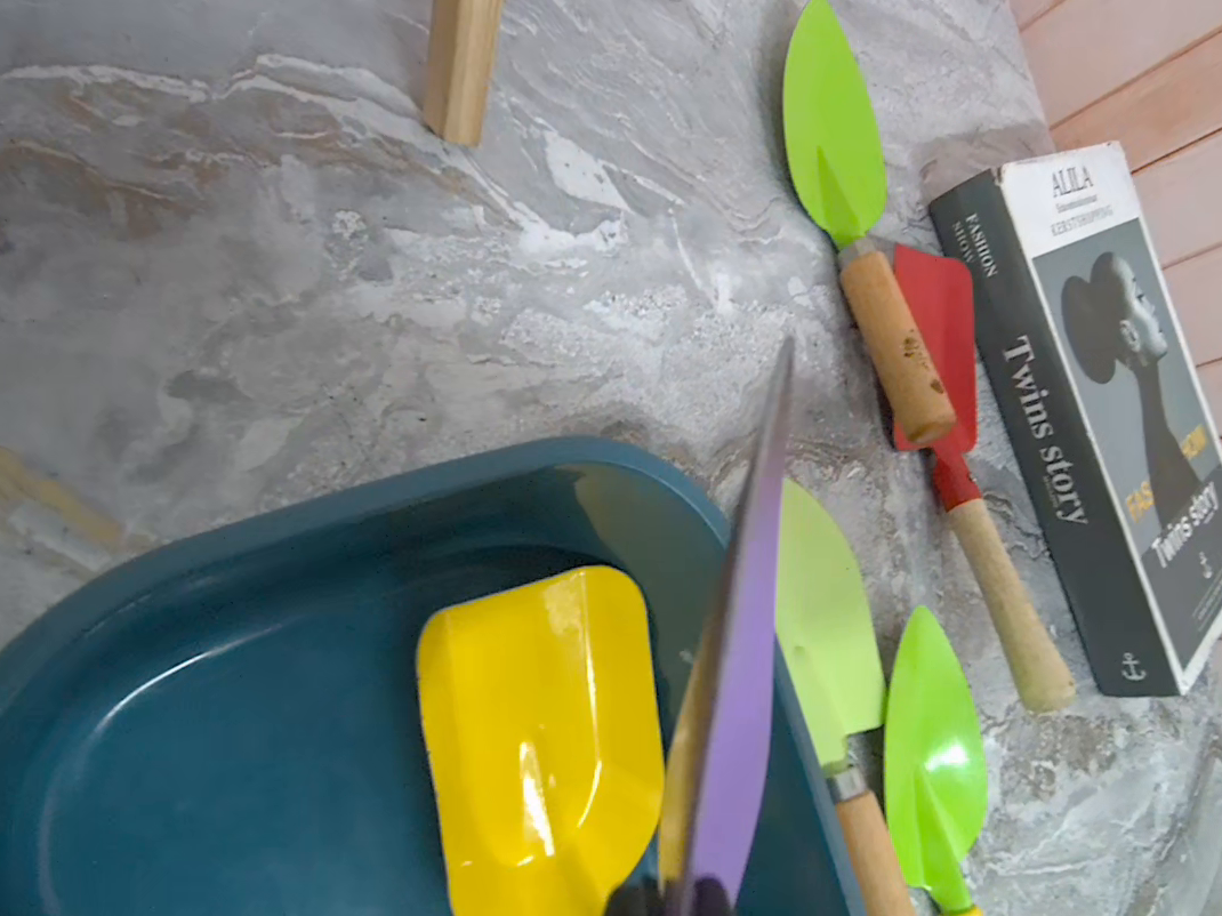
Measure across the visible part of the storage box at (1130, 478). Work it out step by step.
True span ≈ 27.0 cm
Opposite edges: (1019, 162), (1199, 673)
Span in the image = √((1199 − 1019)² + (673 − 162)²) = 542 px
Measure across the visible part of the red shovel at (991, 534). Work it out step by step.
True span ≈ 20.1 cm
Opposite edges: (920, 251), (1036, 709)
Span in the image = √((1036 − 920)² + (709 − 251)²) = 472 px
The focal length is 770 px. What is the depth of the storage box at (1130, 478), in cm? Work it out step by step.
Distance = focal length × true span / span in the image = 770 × 27.0 / 542 = 38.4 cm
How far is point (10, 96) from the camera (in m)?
0.17
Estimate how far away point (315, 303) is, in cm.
20.5
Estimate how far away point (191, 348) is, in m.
0.18
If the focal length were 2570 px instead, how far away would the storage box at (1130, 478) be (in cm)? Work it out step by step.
Distance = focal length × true span / span in the image = 2570 × 27.0 / 542 = 128.0 cm
